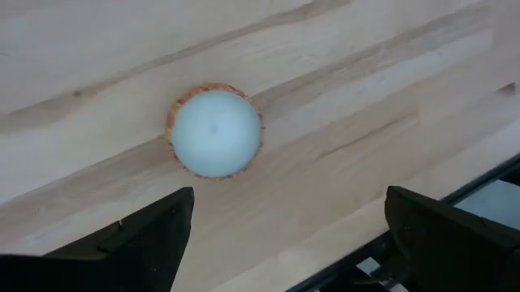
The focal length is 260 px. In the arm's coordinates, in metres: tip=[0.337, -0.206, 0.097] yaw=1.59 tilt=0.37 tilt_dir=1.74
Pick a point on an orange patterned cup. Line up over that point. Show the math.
Orange patterned cup: at (215, 134)
Where the gripper would land: (241, 150)
Offset right in the image ≈ -0.016 m
Offset up in the image ≈ 0.011 m
Image right, in the arm's axes = (cos(yaw), sin(yaw)) = (cos(1.59), sin(1.59)) = (-0.019, 1.000)
Image up, in the arm's axes = (-sin(yaw), cos(yaw)) = (-1.000, -0.019)
Move = offset right × image right + offset up × image up = -0.016 × (-0.019, 1.000) + 0.011 × (-1.000, -0.019) = (-0.011, -0.016) m
Target = tip + move = (0.337, -0.206) + (-0.011, -0.016) = (0.326, -0.222) m
Distance to move = √((-0.011)² + (-0.016)²) = 0.019 m
Lined up before the move (within 0.02 m)? 0.019 < 0.02, so yes
